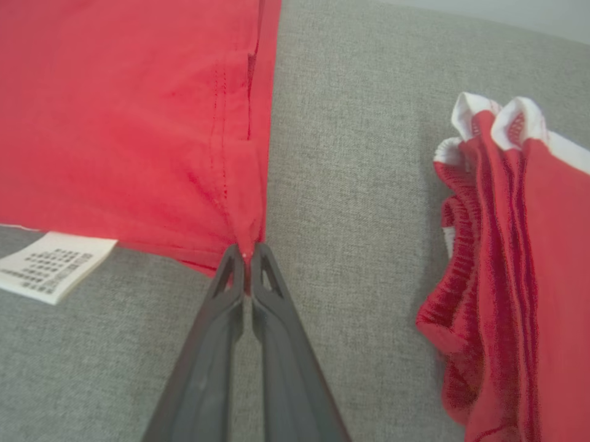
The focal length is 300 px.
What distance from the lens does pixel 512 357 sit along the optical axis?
10.5 cm

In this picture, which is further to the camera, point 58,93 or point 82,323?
point 58,93

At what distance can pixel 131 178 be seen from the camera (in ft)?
0.435

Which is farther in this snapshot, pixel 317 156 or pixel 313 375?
pixel 317 156

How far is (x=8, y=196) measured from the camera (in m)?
0.127

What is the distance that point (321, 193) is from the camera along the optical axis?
0.156 meters

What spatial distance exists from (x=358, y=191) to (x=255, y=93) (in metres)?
0.076

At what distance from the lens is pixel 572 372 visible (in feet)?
0.337

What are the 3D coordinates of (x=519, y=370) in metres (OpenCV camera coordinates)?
(0.072, 0.048, 0.100)

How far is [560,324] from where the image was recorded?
106 mm

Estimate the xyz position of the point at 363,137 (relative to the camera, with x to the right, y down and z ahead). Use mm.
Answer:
(37, -45, 174)

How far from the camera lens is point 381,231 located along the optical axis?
0.503ft

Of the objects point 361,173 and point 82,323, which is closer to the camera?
point 82,323

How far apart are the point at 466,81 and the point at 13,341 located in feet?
0.928

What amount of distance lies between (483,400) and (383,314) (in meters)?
0.046

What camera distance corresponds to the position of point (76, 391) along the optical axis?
0.346 feet

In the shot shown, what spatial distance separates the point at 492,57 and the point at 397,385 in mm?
228
